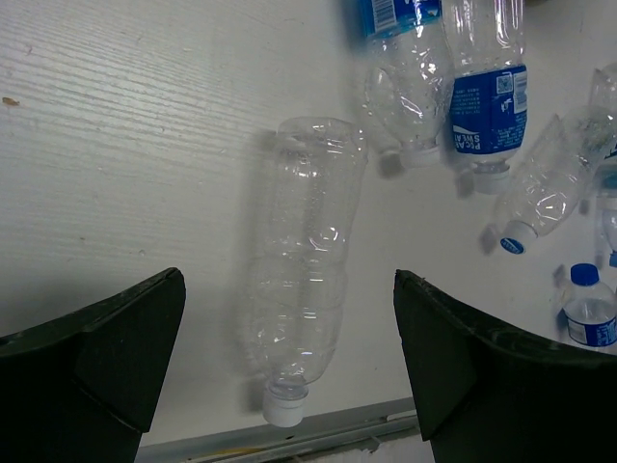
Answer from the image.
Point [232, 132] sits 25.8 centimeters from the camera.
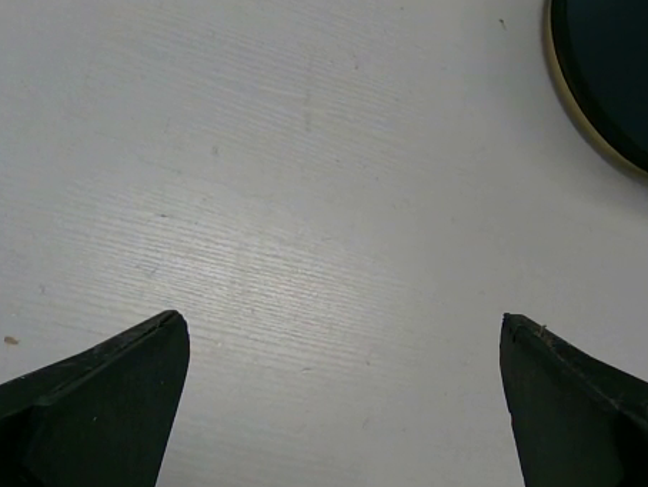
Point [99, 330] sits 30.9 centimeters from the camera.
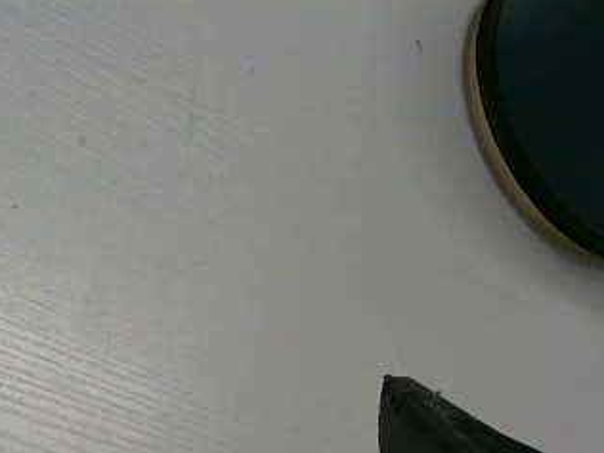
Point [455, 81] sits 54.4 centimeters from the camera.
